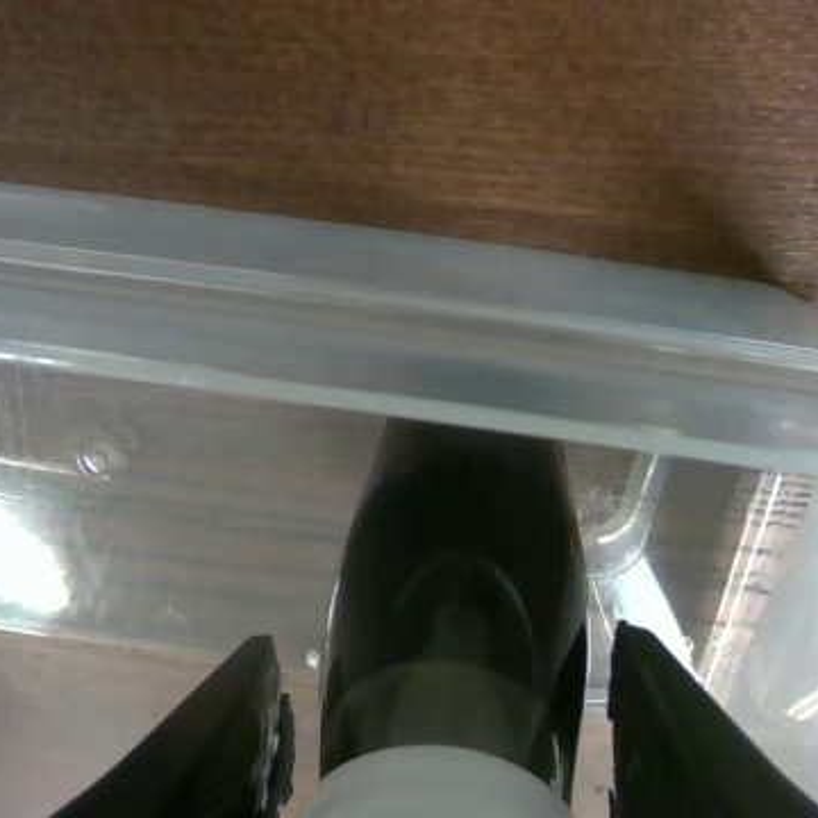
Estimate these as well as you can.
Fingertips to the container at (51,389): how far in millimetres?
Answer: Around 116 millimetres
